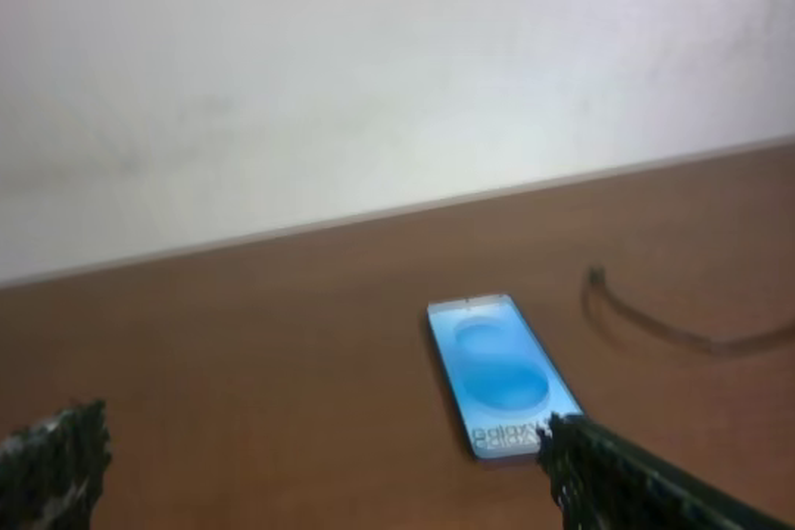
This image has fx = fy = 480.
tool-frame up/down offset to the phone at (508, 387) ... 14.5 cm down
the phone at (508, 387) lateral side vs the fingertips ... Right
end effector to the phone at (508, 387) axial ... 18.5 cm
